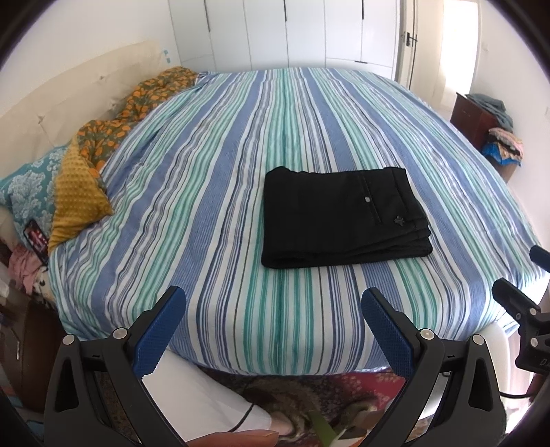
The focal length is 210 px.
the spot at <268, 397> distance to camera (centimetres): 53.9
the spot at <231, 341> distance from viewpoint (centimetres): 26.5
spatial distance the spot at <318, 293> to the spot at <196, 108> (centimetres): 94.2
camera proximity the spot at <318, 293> vs the spot at <127, 138>: spot at <318, 293>
the spot at <293, 204> z-depth (centimetres): 39.7
the spot at <235, 125> z-depth (centimetres): 67.7
Distance (the spot at <231, 341>, the spot at <127, 138>) (centimetres): 77.5
lens-to-spot at <196, 108> distance (centimetres): 83.1
